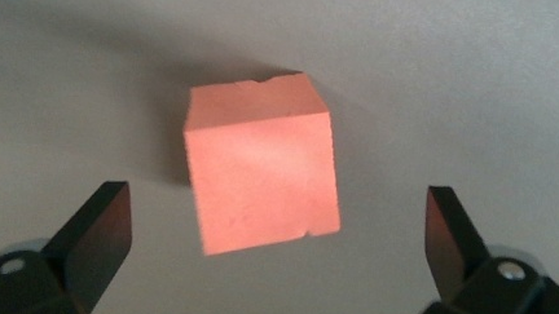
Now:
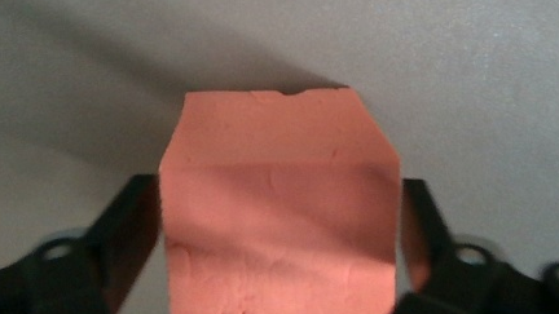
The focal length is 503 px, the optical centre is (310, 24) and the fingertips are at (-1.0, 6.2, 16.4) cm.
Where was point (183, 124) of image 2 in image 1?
[194, 106]
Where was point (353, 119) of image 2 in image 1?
[303, 92]
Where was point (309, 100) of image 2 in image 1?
[274, 83]
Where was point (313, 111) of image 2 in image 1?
[277, 90]
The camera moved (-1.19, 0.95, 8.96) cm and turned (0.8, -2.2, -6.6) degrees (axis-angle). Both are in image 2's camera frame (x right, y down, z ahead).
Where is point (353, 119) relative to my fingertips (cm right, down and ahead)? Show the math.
In image 1: (303, 92)
Lens distortion: small
Without the rotation = (303, 92) rotated by (-0.8, 2.2, 6.6) degrees = (314, 99)
Parallax in x = 314 − 353 = -39 px
Pixels from centre = 314 − 310 = 4 px
Depth = (focal length × move right − pixels from centre × move ahead) / parallax = (503 × (-1.19) − 4 × 8.96) / (-39) = (-598.57 − 35.84) / (-39) = -634.41 / (-39) = 16.3 cm
Right of the camera = (x − centre x) × depth / focal length = (353 − 310) × 16.3 / 503 = 1.4 cm
Down from the camera = (y − centre y) × depth / focal length = (119 − 24) × 16.3 / 503 = 3.1 cm
Offset = (right, down, depth) − fingertips = (1.4, 3.1, 16.3) − (-1.0, 6.2, 16.4) = (2.4, -3.1, -0.1) cm
Between the fingers? no
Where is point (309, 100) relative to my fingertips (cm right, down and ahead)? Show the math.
In image 1: (274, 83)
Lens distortion: small
Without the rotation = (274, 83) rotated by (-0.8, 2.2, 6.6) degrees = (286, 87)
Parallax in x = 286 − 309 = -23 px
Pixels from centre = 286 − 310 = -24 px
Depth = (focal length × move right − pixels from centre × move ahead) / parallax = (503 × (-1.19) − (-24) × 8.96) / (-23) = (-598.57 − (-215.04)) / (-23) = -383.53 / (-23) = 16.7 cm
Right of the camera = (x − centre x) × depth / focal length = (309 − 310) × 16.7 / 503 = 0.0 cm
Down from the camera = (y − centre y) × depth / focal length = (100 − 24) × 16.7 / 503 = 2.5 cm
Offset = (right, down, depth) − fingertips = (0.0, 2.5, 16.7) − (-1.0, 6.2, 16.4) = (1.0, -3.7, 0.3) cm
Between the fingers? no
